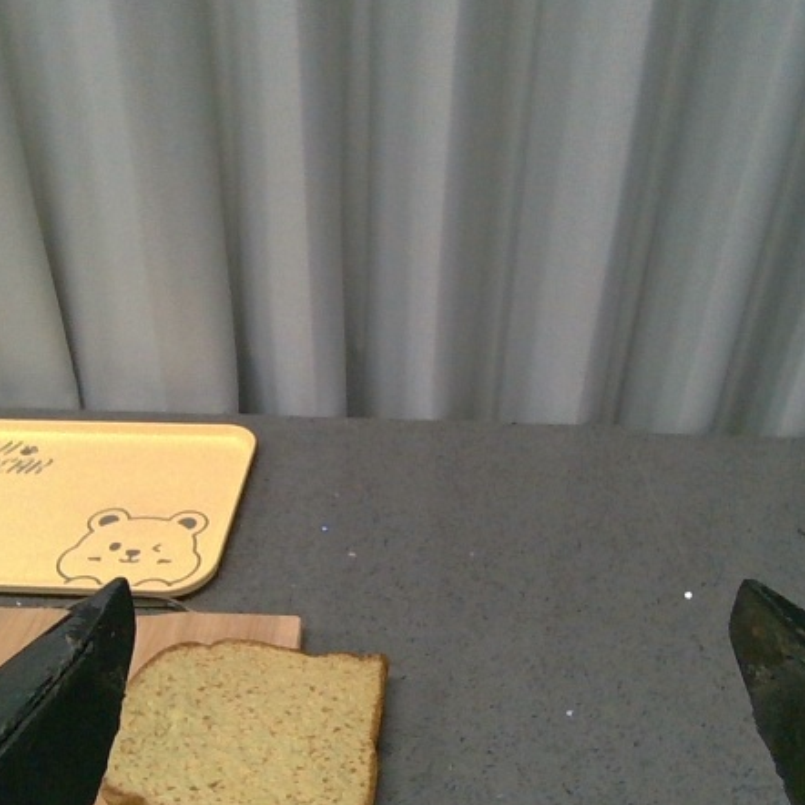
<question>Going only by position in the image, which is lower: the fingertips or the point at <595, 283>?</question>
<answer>In the image, the fingertips appear lower than the point at <595, 283>.</answer>
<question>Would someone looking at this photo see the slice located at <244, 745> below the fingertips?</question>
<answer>Yes.</answer>
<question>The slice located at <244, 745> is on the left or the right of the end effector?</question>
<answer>The answer is left.</answer>
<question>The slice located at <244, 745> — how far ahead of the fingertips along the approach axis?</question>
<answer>16.6 centimetres or so.</answer>
